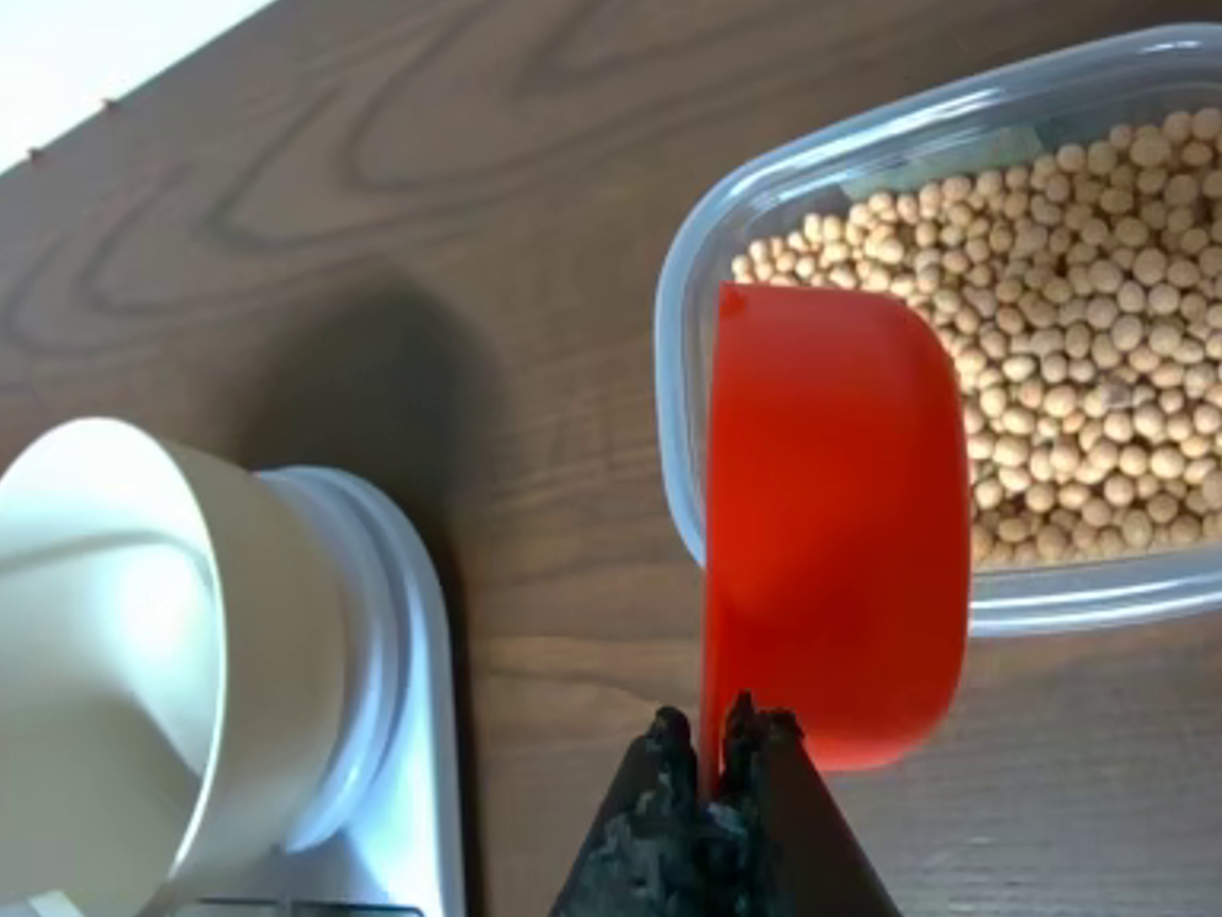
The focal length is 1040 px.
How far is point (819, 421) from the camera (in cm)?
10.7
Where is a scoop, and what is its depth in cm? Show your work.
Position in the image: (838, 472)
Endpoints: (709, 531), (964, 538)
Size in pixels = sqrt((964 - 709)**2 + (538 - 531)**2) = 255 px
Physical size ~ 2.7 cm
Distance = focal length * physical size / size in pixels = 1040 * 2.7 / 255 = 11.0 cm
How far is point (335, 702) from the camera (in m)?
0.34
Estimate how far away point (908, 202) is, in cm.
25.4
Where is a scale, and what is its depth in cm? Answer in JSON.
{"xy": [364, 877], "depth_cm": 35.7}
